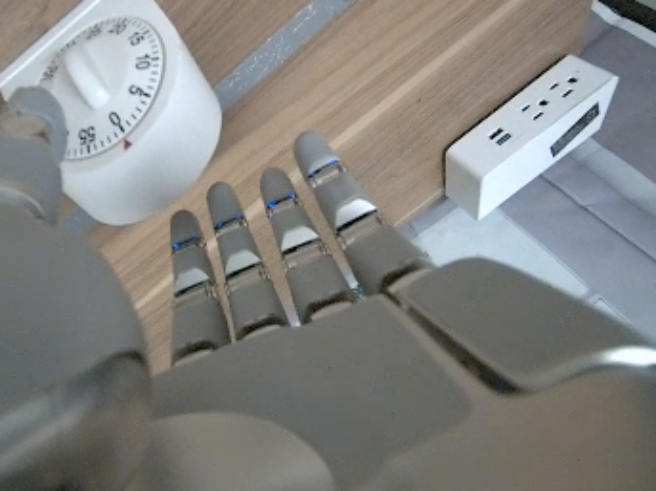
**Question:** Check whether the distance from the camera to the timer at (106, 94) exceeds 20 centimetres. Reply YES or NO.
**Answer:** NO.

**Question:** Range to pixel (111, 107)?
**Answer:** 14 centimetres.

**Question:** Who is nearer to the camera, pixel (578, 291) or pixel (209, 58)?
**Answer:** Pixel (209, 58).

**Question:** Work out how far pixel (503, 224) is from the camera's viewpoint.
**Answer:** 51 centimetres.

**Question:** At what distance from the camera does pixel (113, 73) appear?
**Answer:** 15 centimetres.

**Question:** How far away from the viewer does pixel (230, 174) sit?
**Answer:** 29 centimetres.

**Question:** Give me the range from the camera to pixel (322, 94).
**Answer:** 30 centimetres.

